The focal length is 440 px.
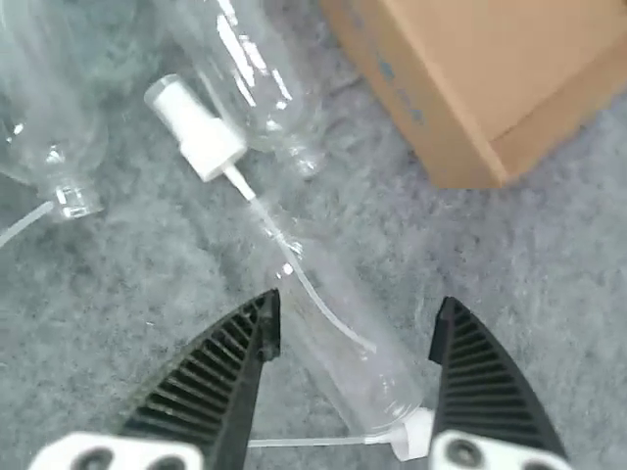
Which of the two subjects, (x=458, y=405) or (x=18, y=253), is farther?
(x=18, y=253)

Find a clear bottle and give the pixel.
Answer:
[340,348]

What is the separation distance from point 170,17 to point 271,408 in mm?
186

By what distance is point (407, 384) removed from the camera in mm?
227

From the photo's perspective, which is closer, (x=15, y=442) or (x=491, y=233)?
(x=15, y=442)

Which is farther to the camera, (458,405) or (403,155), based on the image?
(403,155)

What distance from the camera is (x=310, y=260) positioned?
0.21 m

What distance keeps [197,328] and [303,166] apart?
0.09 m

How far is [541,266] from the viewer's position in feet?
0.81

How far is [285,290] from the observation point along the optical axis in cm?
21.1

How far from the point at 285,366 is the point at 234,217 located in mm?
75

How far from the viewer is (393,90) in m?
0.20

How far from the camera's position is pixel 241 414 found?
0.10 m

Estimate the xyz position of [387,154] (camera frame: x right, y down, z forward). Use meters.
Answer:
(0.033, -0.042, 0.224)

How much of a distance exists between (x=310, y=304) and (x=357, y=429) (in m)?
0.07

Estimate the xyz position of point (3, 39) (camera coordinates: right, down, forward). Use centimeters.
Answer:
(-13.3, -8.2, 18.2)

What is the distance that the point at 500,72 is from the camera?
23.7 centimetres

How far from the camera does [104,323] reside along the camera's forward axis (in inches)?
7.54
